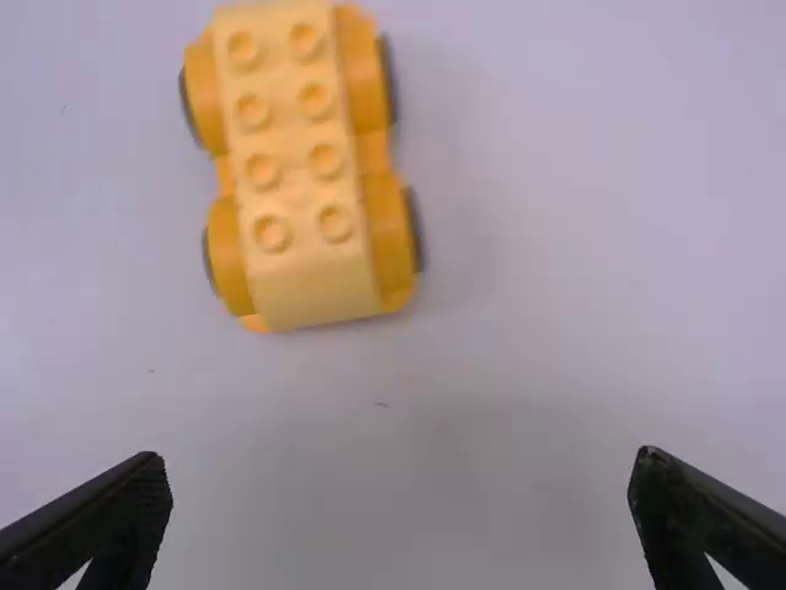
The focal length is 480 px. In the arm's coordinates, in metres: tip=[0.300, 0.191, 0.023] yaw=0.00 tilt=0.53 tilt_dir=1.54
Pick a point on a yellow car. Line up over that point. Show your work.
Yellow car: at (297, 166)
Spot straight below the gripper: (395, 422)
Offset right in the picture ≈ -0.025 m
Offset up in the picture ≈ 0.072 m
Picture right, in the arm's axes = (cos(yaw), sin(yaw)) = (cos(0.00), sin(0.00)) = (1.000, 0.000)
Picture up, in the arm's axes = (-sin(yaw), cos(yaw)) = (0.000, 1.000)
Move = offset right × picture right + offset up × picture up = -0.025 × (1.000, 0.000) + 0.072 × (0.000, 1.000) = (-0.025, 0.072) m
New position = tip + move = (0.300, 0.191) + (-0.025, 0.072) = (0.275, 0.263) m
Length of the move = √((-0.025)² + 0.072²) = 0.076 m
Lined up already (within 0.02 m)? 0.076 ≥ 0.02, so no
